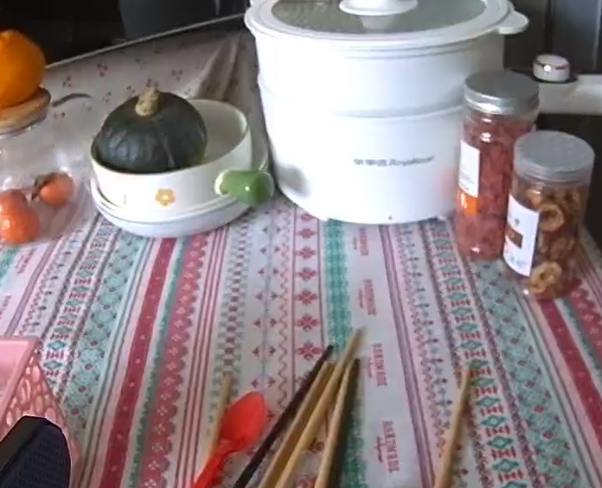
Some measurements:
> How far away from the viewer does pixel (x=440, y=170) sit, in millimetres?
About 533 mm
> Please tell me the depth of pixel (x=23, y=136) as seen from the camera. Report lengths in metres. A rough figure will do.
About 0.57 m
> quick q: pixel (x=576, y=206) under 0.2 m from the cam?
Nope
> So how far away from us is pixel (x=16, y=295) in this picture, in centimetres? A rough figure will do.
About 53 cm
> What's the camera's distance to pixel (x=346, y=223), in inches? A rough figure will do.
About 23 in
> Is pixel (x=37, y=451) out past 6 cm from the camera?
Yep
